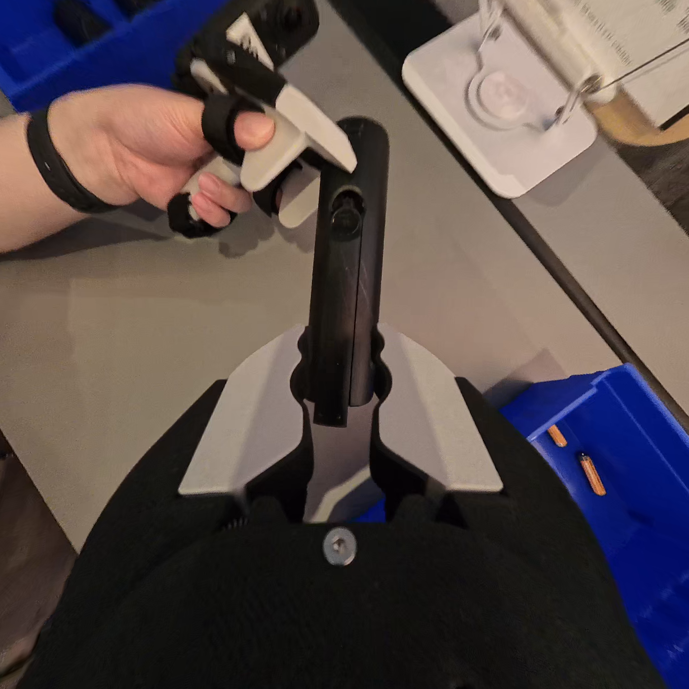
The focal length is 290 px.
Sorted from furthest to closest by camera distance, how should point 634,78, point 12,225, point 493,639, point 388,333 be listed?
point 12,225 → point 634,78 → point 388,333 → point 493,639

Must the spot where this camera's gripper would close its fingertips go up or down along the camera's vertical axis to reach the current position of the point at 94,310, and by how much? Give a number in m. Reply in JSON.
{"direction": "up", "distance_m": 0.030}

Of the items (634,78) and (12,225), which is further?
(12,225)

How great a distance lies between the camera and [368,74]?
1.189 ft

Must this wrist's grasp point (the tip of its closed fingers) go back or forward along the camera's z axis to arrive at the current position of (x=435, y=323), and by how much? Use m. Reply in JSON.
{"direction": "forward", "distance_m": 0.185}

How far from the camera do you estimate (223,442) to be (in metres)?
0.07

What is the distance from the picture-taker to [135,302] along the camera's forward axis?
1.028 feet

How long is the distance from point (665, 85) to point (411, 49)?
29.7cm

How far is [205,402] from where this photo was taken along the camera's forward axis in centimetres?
8.6

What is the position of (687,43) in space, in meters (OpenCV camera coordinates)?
(0.219, -0.192, 0.184)

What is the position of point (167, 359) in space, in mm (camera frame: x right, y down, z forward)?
(-188, 16, 308)

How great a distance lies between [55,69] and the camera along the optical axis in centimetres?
23.4

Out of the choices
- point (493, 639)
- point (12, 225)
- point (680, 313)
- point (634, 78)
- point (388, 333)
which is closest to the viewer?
point (493, 639)

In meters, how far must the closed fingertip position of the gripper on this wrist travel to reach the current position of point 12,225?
0.30

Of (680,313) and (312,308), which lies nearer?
(312,308)

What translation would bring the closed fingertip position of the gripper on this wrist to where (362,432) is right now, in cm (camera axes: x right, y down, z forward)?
(2.1, 10.1, 16.5)

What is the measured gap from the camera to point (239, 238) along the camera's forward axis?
329 millimetres

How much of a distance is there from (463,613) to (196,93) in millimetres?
309

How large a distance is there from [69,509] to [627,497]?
0.57 m

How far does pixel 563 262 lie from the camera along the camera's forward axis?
347mm

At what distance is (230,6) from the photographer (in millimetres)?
203

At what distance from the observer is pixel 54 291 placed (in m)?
0.31

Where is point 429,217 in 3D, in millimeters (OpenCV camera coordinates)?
(102, -152, 345)

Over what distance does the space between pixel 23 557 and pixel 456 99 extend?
2.380 ft

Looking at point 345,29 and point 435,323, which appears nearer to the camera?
point 435,323

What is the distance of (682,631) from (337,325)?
370mm

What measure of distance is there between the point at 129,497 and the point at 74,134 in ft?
0.83
